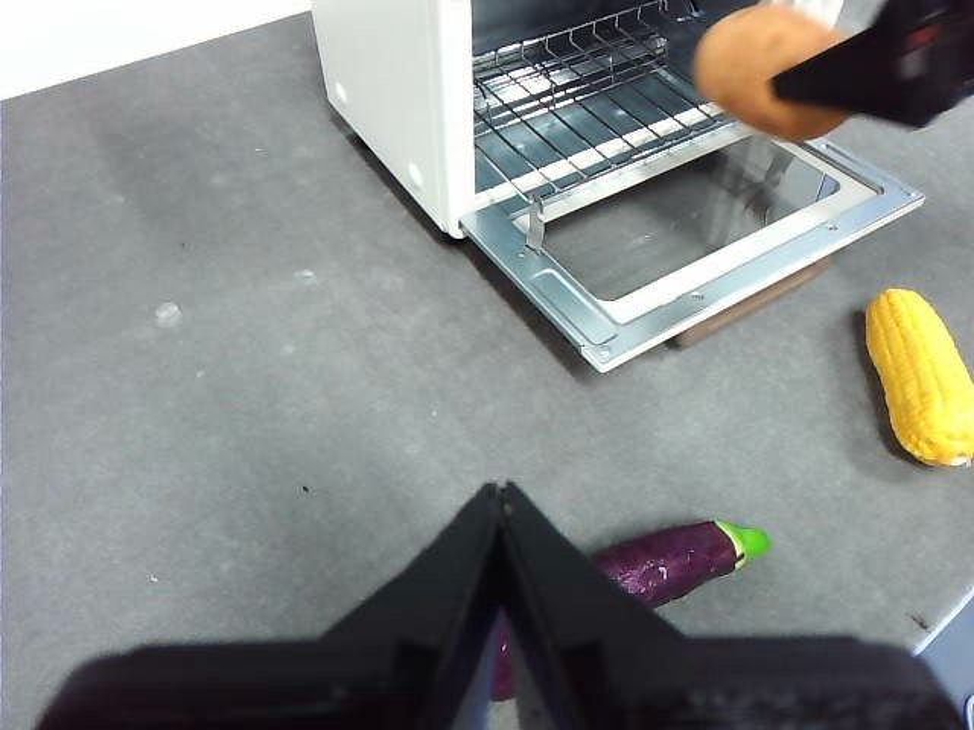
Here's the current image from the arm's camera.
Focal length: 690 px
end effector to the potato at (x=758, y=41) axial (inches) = 11
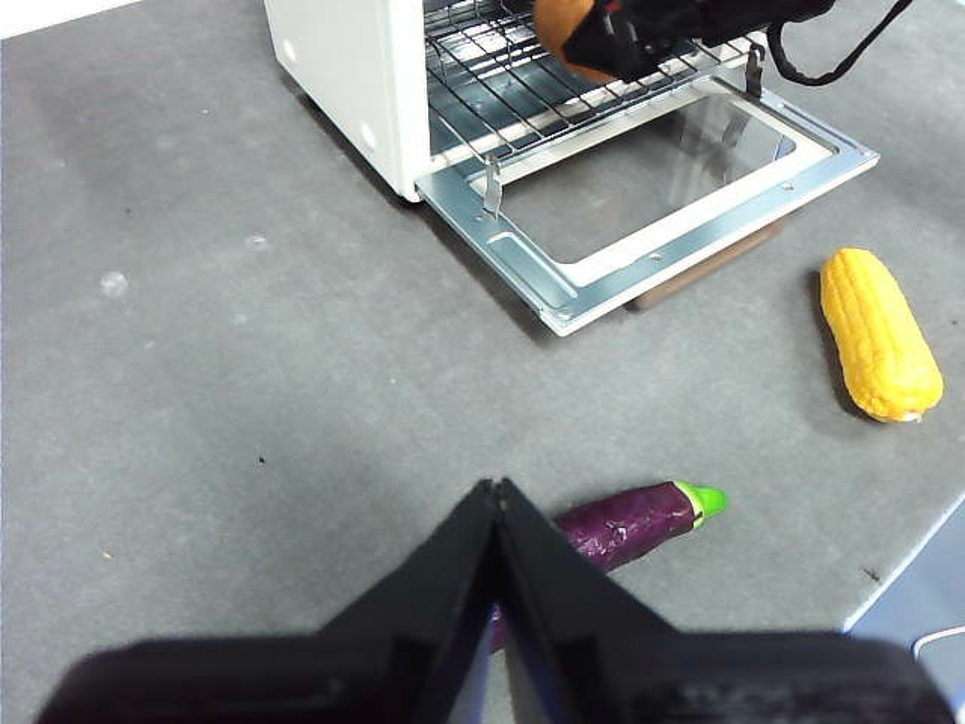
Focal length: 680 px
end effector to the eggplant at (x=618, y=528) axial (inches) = 7
